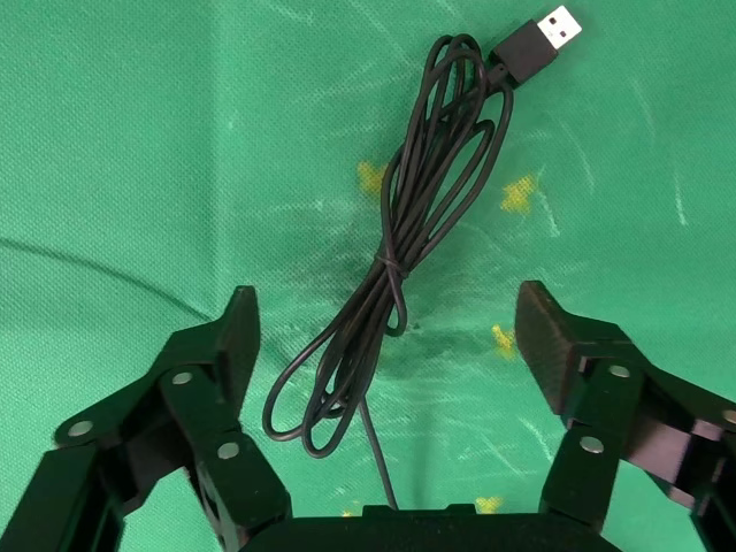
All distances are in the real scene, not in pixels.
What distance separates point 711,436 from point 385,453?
12.4 centimetres

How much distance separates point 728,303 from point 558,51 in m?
0.13

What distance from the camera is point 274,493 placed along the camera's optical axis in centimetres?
7.7

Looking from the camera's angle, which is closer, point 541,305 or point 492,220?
point 541,305

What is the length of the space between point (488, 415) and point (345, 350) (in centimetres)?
7.1

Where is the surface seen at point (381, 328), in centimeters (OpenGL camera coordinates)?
(0.4, -1.8, -17.2)

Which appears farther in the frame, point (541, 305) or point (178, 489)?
point (178, 489)

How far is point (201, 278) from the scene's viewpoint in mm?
168

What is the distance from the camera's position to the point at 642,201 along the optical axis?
190 millimetres

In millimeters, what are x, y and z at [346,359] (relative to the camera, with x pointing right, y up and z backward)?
(-7, -29, -172)

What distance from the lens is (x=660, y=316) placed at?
20.3 cm

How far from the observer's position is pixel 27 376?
0.543 ft

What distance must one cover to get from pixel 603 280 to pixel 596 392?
0.344 ft

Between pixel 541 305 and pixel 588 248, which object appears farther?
pixel 588 248

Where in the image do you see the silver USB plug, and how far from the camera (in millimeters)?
(549,28), 160 millimeters

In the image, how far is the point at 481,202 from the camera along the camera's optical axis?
0.18 metres

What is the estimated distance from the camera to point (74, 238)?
15.8 cm

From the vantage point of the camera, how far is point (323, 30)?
0.16 m
